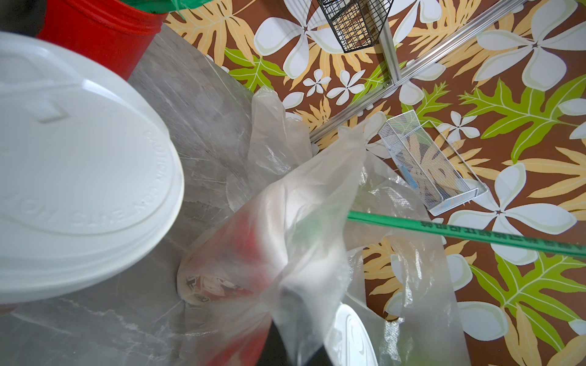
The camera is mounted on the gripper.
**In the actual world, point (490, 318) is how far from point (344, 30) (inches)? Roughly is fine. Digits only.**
30

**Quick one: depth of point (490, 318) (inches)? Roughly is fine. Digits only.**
20

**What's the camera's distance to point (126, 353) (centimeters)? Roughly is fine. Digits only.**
19

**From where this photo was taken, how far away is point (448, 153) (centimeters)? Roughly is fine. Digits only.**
62

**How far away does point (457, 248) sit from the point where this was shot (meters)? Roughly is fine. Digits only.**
0.56

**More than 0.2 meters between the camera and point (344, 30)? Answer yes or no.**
yes

